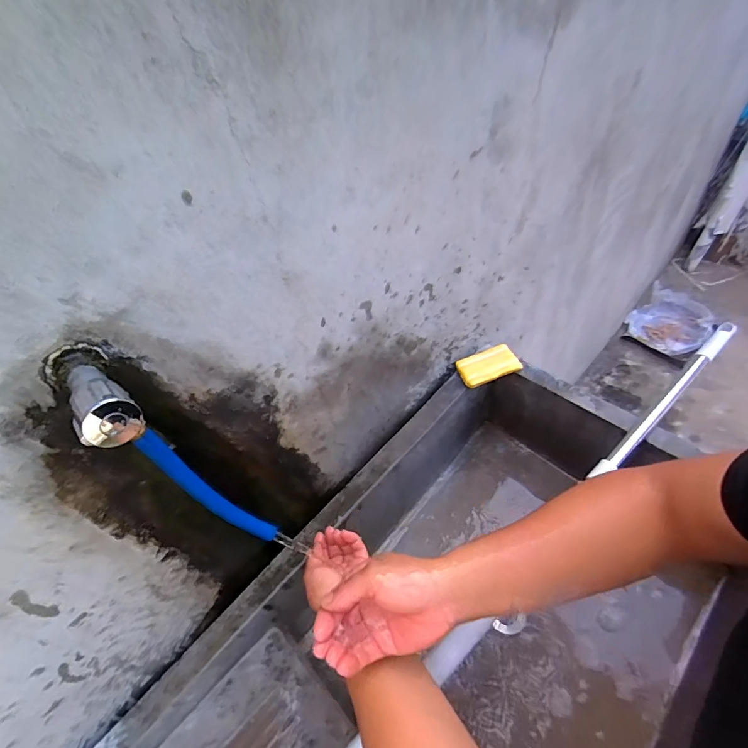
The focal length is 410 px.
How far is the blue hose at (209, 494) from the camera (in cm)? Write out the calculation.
Endpoints: (139, 437), (271, 541)
Physical span: about 15.3 cm
Apparent span = sqrt((271 - 139)^2 + (541 - 437)^2) = 168 px
Depth = focal length * physical span / apparent span = 410 * 15.3 / 168 = 37.3 cm
